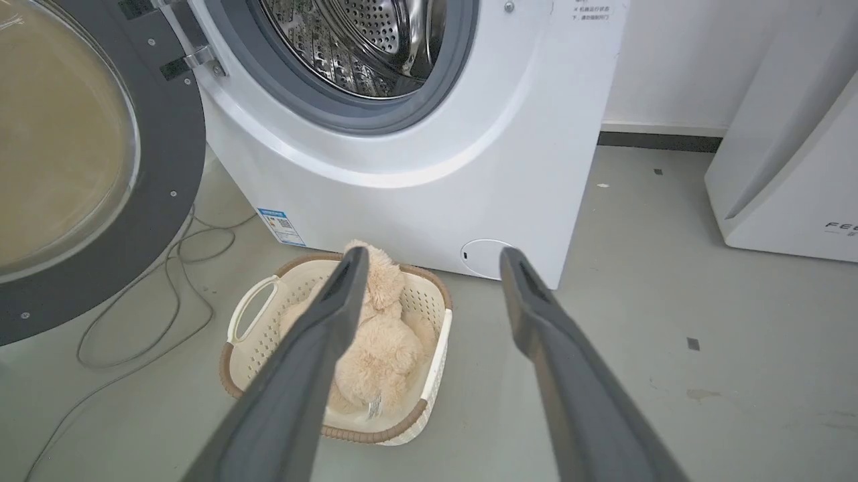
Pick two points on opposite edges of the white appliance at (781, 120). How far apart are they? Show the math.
True size: about 38.2 cm
Endpoints: (781, 26), (781, 253)
Size in the image = 253 - 26 = 227 px
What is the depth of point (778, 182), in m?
0.49
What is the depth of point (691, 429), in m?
0.44
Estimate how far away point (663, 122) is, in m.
0.79
